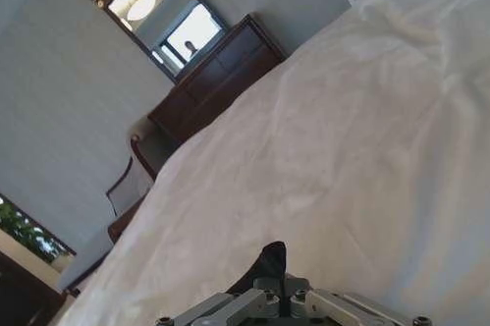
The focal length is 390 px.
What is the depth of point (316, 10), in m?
3.186
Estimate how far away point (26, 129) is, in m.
3.817
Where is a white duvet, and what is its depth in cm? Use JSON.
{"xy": [408, 151], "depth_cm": 32.1}
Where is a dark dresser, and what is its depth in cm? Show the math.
Pixel: (246, 53)
Edge pixels: (160, 127), (267, 35)
Size in the image = sqrt((267 - 160)^2 + (127 - 35)^2) = 141 px
Physical size: about 115.1 cm
Distance from the camera = focal length * physical size / size in the image = 390 * 115.1 / 141 = 318.4 cm
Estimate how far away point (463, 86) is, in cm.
32.4
